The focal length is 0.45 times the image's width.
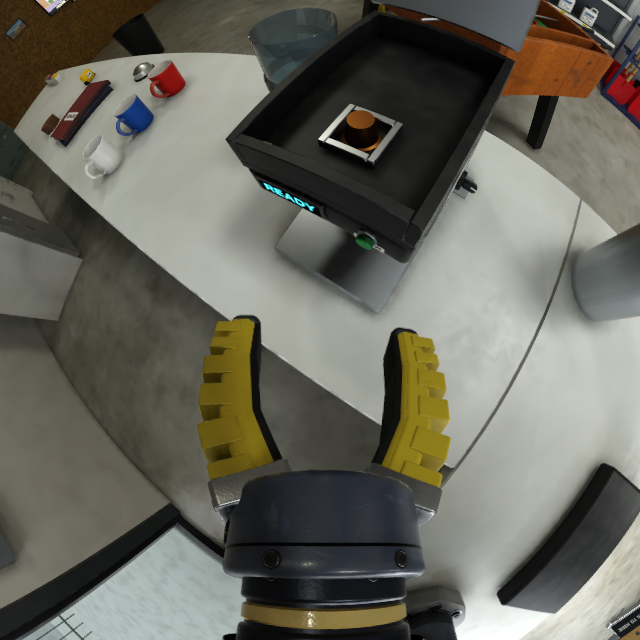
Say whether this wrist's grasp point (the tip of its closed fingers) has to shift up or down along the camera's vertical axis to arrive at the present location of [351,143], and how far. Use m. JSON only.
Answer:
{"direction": "up", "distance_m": 0.186}

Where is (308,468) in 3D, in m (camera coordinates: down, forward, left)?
(0.746, 1.324, 0.058)

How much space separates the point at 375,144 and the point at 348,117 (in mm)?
38

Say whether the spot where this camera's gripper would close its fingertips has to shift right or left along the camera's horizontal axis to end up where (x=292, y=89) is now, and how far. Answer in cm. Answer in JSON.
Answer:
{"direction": "left", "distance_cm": 3.1}

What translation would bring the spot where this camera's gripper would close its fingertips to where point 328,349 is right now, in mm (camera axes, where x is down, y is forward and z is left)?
(29, 323, -11)

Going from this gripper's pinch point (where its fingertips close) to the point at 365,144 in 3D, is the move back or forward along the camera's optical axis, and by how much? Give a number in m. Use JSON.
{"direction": "forward", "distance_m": 0.115}

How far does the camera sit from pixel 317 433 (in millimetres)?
1335

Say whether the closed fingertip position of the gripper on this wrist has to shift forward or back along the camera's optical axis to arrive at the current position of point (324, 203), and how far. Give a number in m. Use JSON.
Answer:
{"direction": "forward", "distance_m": 0.140}

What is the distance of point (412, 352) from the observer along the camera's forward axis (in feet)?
0.371

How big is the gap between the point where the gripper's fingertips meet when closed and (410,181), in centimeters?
20.0

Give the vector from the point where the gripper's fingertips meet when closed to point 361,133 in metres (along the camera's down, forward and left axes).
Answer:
(-0.186, 0.102, -0.036)

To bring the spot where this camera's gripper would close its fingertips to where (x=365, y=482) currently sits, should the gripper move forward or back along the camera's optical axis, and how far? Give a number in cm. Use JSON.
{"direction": "back", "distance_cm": 6.7}

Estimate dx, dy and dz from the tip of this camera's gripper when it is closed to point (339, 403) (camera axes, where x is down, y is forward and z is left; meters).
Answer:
(0.380, 1.212, -0.091)

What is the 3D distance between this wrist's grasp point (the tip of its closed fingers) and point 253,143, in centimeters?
21.0

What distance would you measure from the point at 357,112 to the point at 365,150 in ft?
0.128

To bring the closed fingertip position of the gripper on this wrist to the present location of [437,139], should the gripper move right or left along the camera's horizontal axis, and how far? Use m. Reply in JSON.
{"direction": "right", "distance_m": 0.116}

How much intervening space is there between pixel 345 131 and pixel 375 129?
29mm

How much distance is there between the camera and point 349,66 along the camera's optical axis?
25.9 centimetres

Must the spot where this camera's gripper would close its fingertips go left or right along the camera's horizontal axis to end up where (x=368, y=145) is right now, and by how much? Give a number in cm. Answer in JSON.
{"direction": "right", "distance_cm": 4.4}

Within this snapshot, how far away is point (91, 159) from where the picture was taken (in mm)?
492
